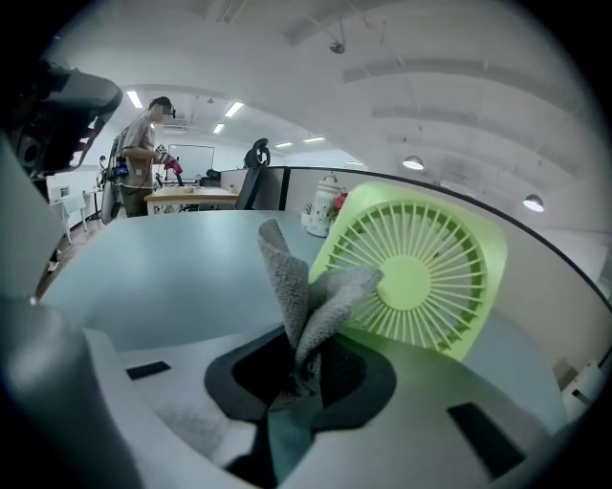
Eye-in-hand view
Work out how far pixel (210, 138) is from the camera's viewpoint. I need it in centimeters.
373.2 cm
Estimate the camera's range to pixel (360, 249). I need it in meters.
0.121 m
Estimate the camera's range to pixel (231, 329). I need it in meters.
0.120 m
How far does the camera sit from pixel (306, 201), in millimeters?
701 mm
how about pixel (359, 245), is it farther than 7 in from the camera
No
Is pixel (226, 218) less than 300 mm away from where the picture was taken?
No
